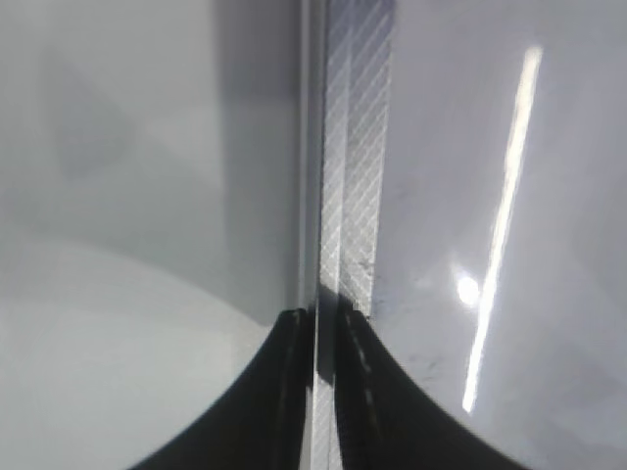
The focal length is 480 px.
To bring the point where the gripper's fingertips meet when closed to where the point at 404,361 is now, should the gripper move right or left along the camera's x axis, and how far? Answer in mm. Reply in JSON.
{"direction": "right", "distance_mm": 23}

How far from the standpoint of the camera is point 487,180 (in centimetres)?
11.8

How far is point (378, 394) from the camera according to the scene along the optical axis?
0.263ft

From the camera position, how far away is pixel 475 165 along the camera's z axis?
0.378 feet

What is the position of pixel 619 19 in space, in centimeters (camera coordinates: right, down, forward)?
(7.3, -4.7, 11.5)

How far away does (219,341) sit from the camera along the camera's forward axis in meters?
0.12

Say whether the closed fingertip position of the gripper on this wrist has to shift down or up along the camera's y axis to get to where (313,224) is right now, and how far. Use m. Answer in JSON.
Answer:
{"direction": "up", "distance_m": 0.030}

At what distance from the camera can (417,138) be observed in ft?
0.35

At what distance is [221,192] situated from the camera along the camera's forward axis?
4.19 inches

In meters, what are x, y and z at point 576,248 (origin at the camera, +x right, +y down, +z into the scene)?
(0.076, 0.008, 0.140)

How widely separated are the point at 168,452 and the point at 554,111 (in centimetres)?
11.0

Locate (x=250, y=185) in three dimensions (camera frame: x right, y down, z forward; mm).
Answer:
(-14, -8, 108)

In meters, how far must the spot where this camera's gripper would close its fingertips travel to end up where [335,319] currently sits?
0.01

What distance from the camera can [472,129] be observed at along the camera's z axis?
11.1 cm

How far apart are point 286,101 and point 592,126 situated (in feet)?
0.26

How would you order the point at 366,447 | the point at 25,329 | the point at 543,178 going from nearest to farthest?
1. the point at 366,447
2. the point at 25,329
3. the point at 543,178

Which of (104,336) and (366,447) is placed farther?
(104,336)

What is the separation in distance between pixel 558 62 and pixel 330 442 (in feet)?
0.38

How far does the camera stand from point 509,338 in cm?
14.5

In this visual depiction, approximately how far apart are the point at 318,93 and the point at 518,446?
0.491 ft

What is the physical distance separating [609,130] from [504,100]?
1.50 inches

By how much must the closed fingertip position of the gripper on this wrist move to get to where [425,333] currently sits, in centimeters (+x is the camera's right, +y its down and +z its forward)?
(2.8, 0.0, 1.2)

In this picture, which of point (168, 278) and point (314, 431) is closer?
point (168, 278)

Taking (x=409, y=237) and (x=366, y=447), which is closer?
(x=366, y=447)

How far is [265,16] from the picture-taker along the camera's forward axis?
0.309 feet

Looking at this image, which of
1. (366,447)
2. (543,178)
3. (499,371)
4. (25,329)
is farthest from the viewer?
(499,371)
